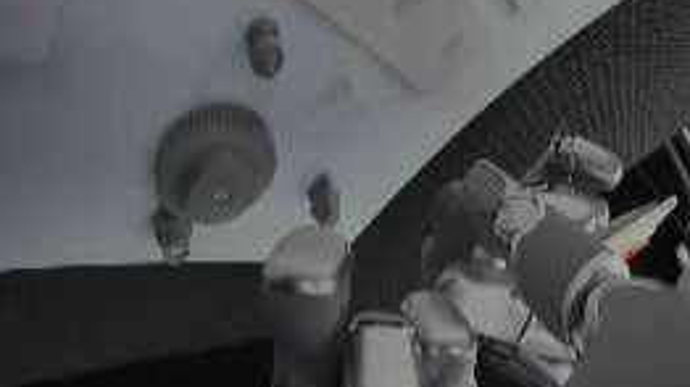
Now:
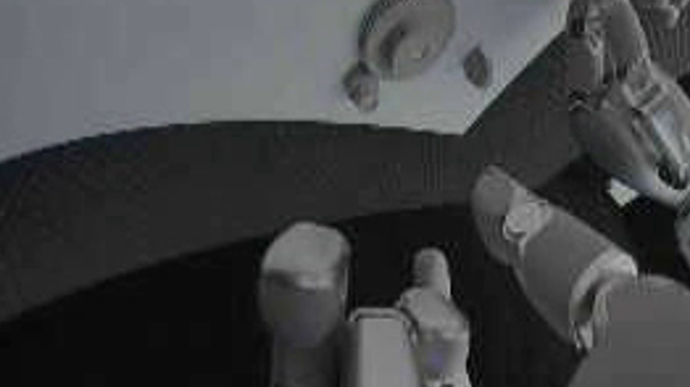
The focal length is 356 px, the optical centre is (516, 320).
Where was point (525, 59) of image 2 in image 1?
[391, 188]
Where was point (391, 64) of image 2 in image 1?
[188, 210]
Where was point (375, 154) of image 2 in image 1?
[226, 288]
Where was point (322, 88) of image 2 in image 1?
[132, 231]
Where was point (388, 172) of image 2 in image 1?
[250, 304]
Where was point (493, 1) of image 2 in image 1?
[329, 123]
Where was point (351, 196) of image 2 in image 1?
[211, 327]
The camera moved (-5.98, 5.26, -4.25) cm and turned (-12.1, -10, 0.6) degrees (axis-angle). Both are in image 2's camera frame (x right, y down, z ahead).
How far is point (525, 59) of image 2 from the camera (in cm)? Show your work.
Same point in image 1: (391, 188)
Lens distortion: too large to triangulate
Depth by eye ≈ 29.4 cm
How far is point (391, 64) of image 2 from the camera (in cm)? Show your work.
Same point in image 1: (188, 210)
Lens distortion: too large to triangulate
Depth by eye ≈ 17.8 cm
